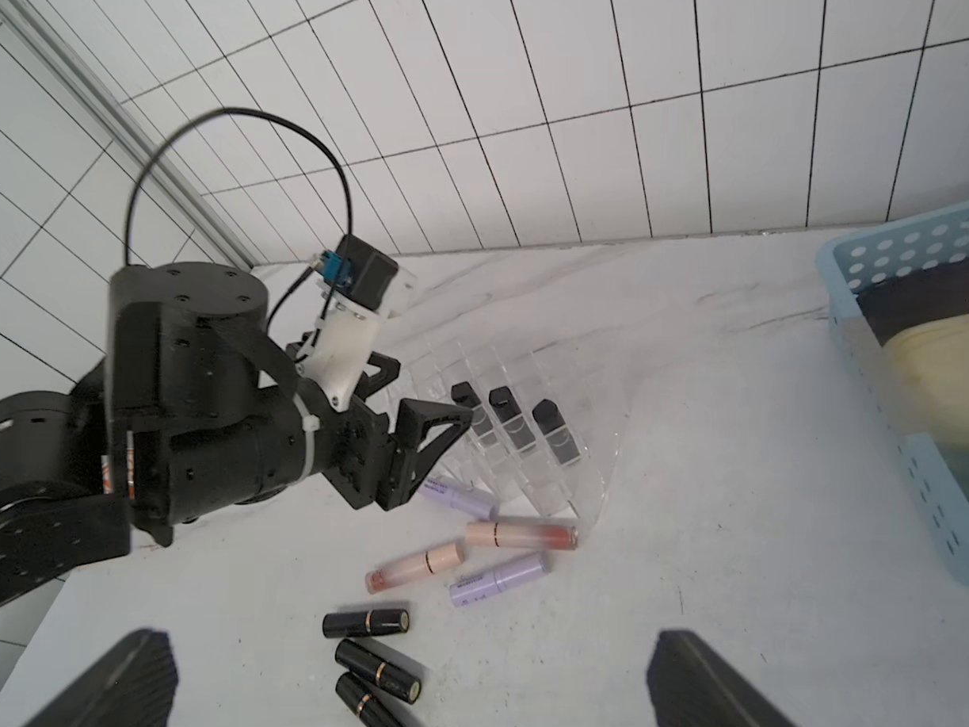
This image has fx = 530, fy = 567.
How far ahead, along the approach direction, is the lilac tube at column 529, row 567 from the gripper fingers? The lilac tube at column 529, row 567: 9.7 in.
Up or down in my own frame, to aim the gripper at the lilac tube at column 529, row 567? It's down in the gripper's frame.
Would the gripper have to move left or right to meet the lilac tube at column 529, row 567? Right, judging by the image.
